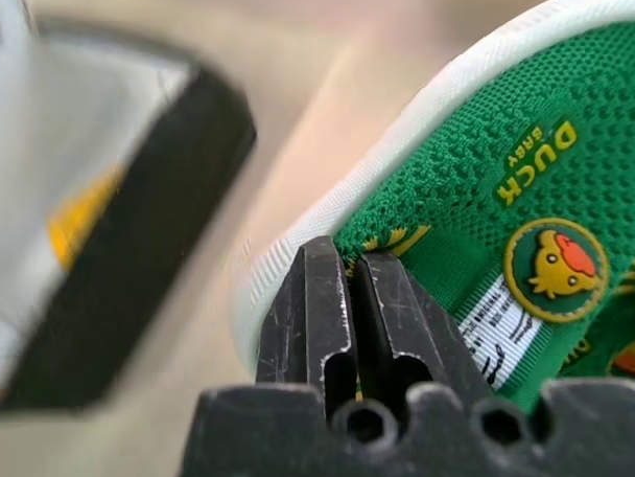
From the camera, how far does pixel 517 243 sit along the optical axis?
0.370 feet

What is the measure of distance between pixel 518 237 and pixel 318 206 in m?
0.056

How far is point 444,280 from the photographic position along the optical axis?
0.370 feet

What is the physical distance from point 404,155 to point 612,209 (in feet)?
0.199

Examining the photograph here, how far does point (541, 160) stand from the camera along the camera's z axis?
112 millimetres

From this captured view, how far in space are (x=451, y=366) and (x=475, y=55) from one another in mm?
82

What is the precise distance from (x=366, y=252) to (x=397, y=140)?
3.1cm

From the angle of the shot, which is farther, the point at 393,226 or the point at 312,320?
the point at 393,226

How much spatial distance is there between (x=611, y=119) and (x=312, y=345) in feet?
0.344

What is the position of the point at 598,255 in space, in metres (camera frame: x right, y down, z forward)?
(0.077, 0.005, 0.112)

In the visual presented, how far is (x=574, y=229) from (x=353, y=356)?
8.5 cm

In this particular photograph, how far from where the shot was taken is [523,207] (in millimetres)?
113

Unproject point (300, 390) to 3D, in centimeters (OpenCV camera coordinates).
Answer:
(-0.2, 2.0, 5.4)

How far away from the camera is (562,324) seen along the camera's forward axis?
0.111 m

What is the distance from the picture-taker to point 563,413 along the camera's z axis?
50mm

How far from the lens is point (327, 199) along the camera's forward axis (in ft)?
0.351

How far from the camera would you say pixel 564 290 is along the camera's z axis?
0.111 m

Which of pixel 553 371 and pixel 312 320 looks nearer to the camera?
pixel 312 320

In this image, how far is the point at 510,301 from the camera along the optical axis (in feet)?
0.368

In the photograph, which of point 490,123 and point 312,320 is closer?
point 312,320

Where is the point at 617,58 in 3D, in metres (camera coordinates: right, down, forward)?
(0.080, -0.048, 0.109)
